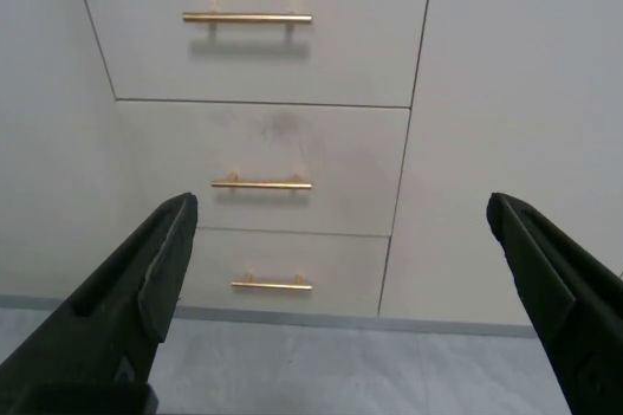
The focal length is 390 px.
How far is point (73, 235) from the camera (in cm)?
71.0
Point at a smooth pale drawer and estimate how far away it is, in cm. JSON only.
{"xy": [339, 60], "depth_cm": 49.0}
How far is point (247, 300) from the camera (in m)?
0.789
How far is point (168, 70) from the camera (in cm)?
50.9
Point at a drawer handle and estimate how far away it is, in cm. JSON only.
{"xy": [277, 285], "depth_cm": 73.0}
